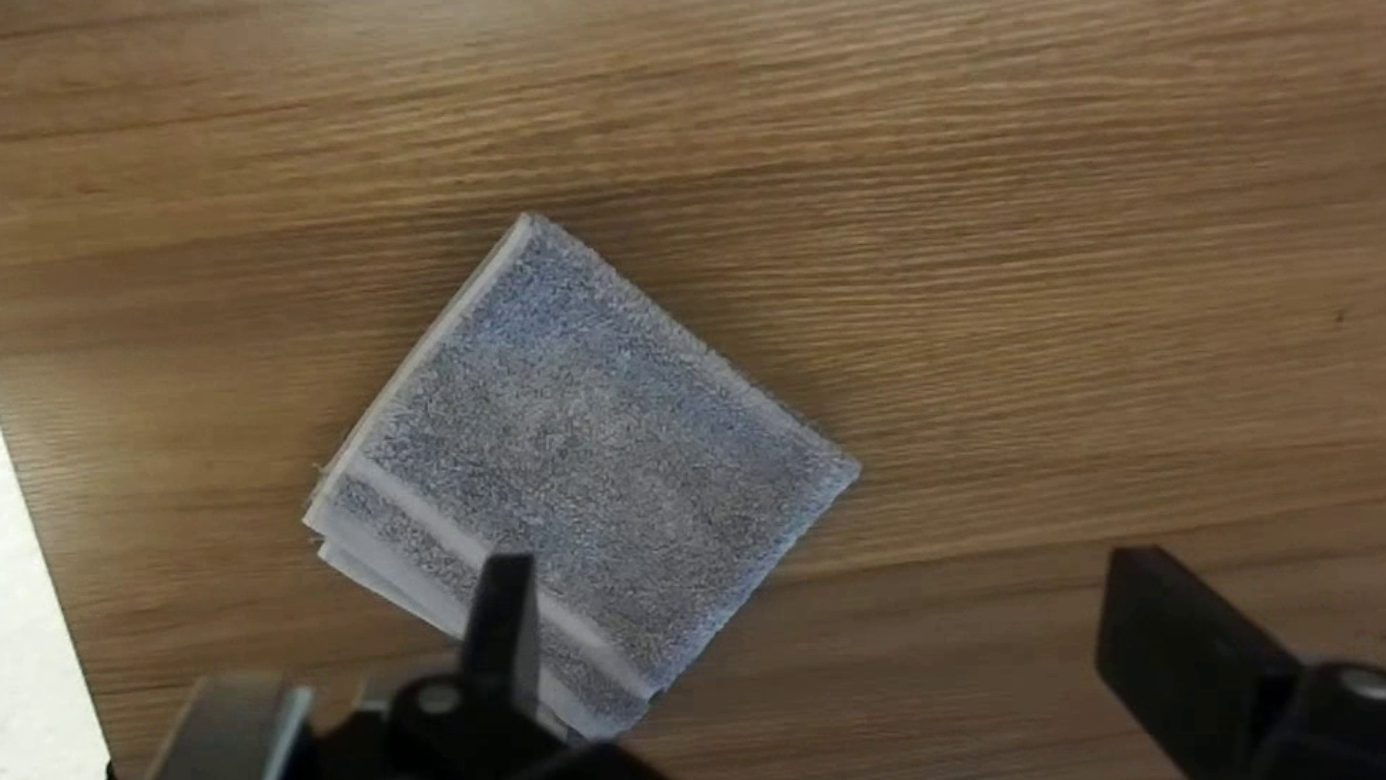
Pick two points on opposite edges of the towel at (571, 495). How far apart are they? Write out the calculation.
Real size ≈ 17.5 cm
Opposite edges: (404, 361), (726, 620)
Size in the image = sqrt((726 - 404)^2 + (620 - 361)^2) = 413 px
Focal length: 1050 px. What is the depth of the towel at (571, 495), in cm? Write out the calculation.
Distance = focal length * real size / size in the image = 1050 * 17.5 / 413 = 44.5 cm
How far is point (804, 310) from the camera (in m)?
0.432
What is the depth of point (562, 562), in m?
0.449
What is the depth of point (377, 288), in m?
0.432
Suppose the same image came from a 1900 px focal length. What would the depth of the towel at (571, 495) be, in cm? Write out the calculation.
Distance = focal length * real size / size in the image = 1900 * 17.5 / 413 = 80.5 cm
